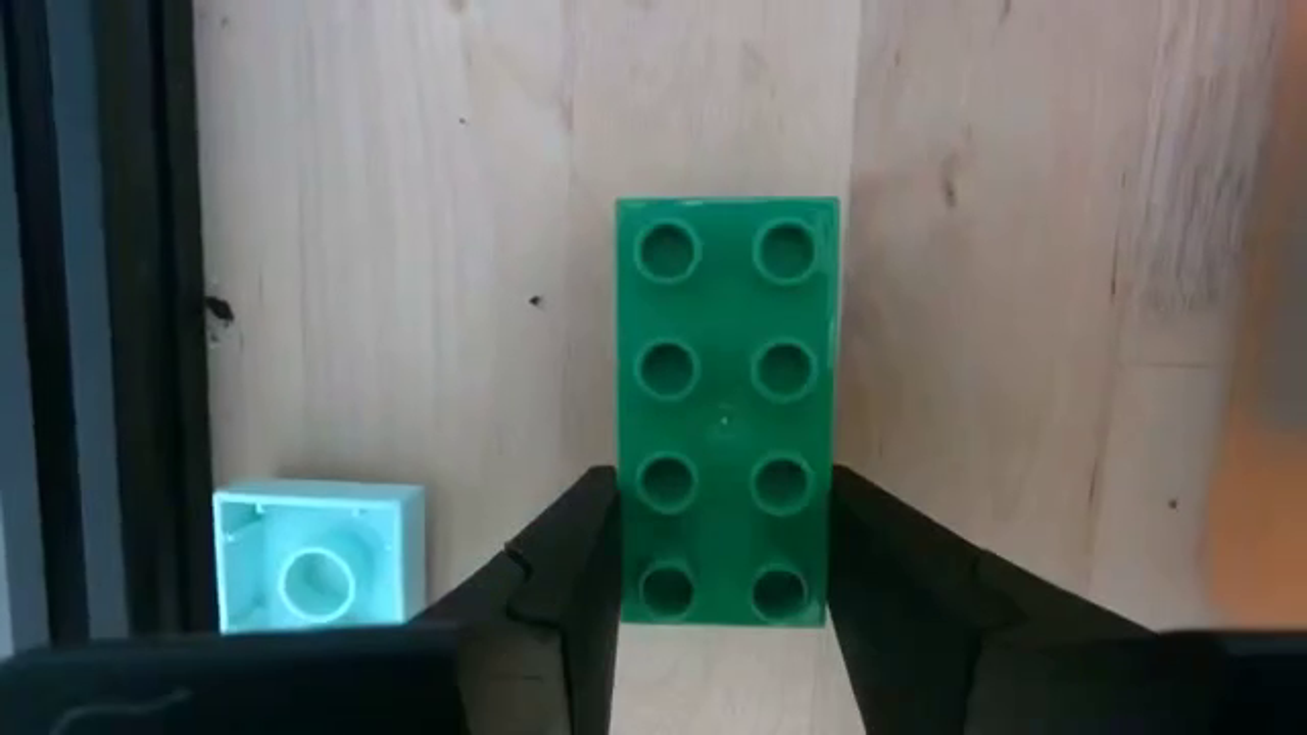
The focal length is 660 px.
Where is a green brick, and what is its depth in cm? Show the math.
Location: (728, 262)
Endpoints: (728, 201), (728, 623)
Apparent size = 623 - 201 = 422 px
Actual size ≈ 6.0 cm
Distance = focal length · actual size / apparent size = 660 · 6.0 / 422 = 9.4 cm
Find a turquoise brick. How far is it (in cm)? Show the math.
Location: (319, 540)
Endpoints: (217, 558), (423, 547)
Apparent size = √((423 - 217)² + (558 - 547)²) = 206 px
Actual size ≈ 3.3 cm
Distance = focal length · actual size / apparent size = 660 · 3.3 / 206 = 10.6 cm
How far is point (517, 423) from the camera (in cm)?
11.3
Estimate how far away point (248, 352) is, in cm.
11.3
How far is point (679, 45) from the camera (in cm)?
10.3
